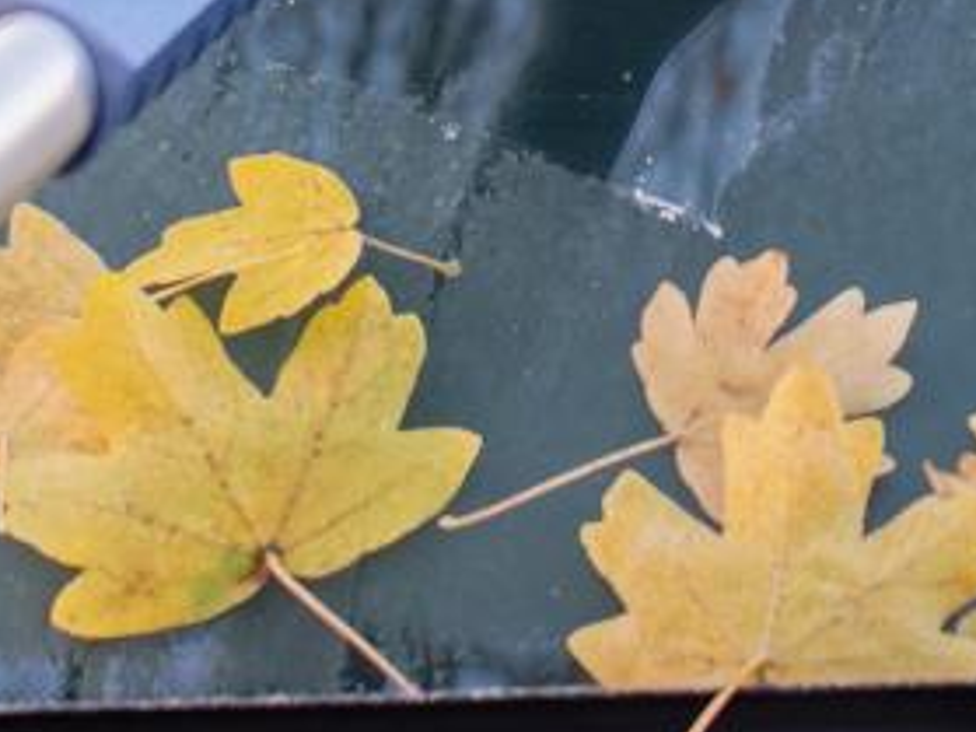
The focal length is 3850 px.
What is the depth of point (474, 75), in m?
0.658
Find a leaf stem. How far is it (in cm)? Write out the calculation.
Position in the image: (557, 481)
Edge pixels: (442, 530), (676, 436)
Size in the image = sqrt((676 - 442)^2 + (530 - 436)^2) = 252 px
Physical size: about 4.0 cm
Distance = focal length * physical size / size in the image = 3850 * 4.0 / 252 = 61.1 cm
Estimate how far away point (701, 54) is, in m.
0.658
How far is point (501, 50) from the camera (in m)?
0.661
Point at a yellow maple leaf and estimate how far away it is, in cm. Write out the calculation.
Position in the image: (229, 464)
Edge pixels: (5, 520), (474, 432)
Size in the image = sqrt((474 - 5)^2 + (520 - 432)^2) = 477 px
Physical size: about 7.5 cm
Distance = focal length * physical size / size in the image = 3850 * 7.5 / 477 = 60.5 cm
